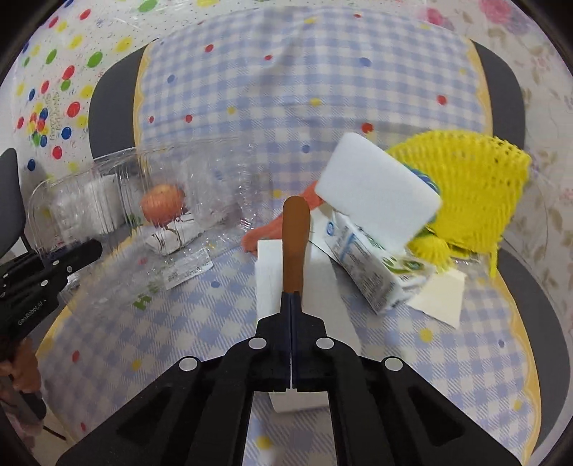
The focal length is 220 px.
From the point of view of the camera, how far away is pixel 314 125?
25.5cm

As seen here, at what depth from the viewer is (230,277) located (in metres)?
0.219

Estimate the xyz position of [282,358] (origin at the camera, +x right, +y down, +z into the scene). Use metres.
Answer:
(-0.002, 0.042, 0.074)

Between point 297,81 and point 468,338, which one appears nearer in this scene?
point 468,338

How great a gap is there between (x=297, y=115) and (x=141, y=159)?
276 millimetres

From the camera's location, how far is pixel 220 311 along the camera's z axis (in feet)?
0.598

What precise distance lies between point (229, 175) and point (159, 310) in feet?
0.679

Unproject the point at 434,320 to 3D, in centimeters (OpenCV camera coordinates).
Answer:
(13.9, 7.3, 16.9)

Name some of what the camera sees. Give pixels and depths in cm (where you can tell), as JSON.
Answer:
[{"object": "apple", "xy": [163, 208], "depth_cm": 30.9}, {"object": "white paper", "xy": [269, 272]}, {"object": "brown wooden stick", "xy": [295, 244]}, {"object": "yellow foam netting", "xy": [466, 190], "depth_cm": 15.1}, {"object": "white sponge block", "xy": [380, 201], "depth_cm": 18.0}, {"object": "clear plastic container", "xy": [107, 201]}]

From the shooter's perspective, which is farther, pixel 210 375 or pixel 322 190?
pixel 322 190

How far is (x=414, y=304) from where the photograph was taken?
0.186m

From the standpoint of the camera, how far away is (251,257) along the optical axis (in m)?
0.249

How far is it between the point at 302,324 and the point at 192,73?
0.341 meters

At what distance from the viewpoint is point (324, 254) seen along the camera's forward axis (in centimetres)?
23.5

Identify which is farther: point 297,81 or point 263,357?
point 297,81

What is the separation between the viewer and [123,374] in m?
0.125

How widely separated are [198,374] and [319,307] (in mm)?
136

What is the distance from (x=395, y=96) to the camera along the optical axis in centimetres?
21.5
